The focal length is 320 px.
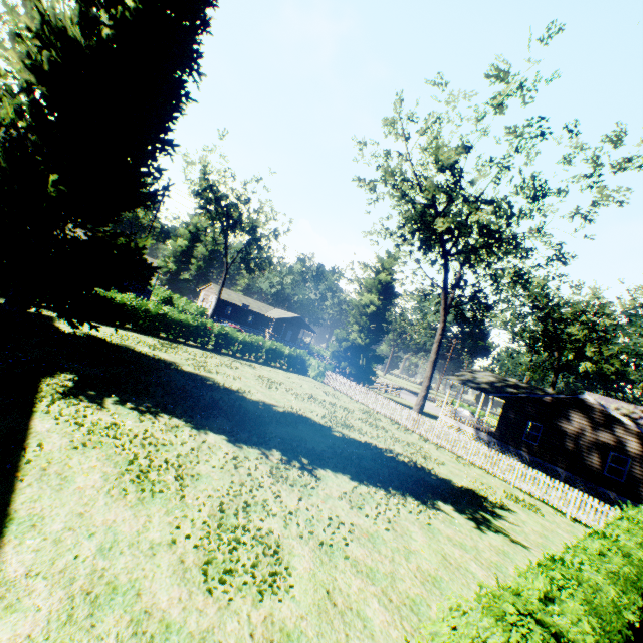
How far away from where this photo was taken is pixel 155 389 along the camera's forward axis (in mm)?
12266

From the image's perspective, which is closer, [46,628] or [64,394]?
[46,628]

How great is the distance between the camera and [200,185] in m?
41.6

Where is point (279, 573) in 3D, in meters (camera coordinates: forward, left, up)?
(5.49, 0.71, -4.30)

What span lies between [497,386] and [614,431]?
344 inches

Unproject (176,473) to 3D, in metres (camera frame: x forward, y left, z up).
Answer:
(7.26, 3.28, -3.44)

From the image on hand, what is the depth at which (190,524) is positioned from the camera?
19.2ft

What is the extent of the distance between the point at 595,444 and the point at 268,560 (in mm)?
26280

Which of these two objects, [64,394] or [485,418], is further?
[485,418]

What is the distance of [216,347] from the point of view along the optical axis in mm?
26547

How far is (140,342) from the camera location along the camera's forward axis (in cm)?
1933

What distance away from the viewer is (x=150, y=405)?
10.6 m

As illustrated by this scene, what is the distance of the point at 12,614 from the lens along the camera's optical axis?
354 centimetres

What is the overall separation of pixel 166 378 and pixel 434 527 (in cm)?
1175

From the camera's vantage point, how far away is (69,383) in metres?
10.0

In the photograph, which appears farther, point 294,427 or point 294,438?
point 294,427

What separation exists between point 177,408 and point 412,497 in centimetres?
851

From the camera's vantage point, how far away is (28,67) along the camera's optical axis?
37.8ft

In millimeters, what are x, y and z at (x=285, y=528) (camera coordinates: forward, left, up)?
(6742, 748, -4351)

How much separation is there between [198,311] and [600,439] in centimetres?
4188

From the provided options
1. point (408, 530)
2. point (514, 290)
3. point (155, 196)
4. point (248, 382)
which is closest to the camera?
point (408, 530)

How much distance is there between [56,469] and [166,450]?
7.65ft

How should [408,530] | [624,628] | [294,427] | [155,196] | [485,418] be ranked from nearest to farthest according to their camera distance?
1. [624,628]
2. [408,530]
3. [294,427]
4. [155,196]
5. [485,418]
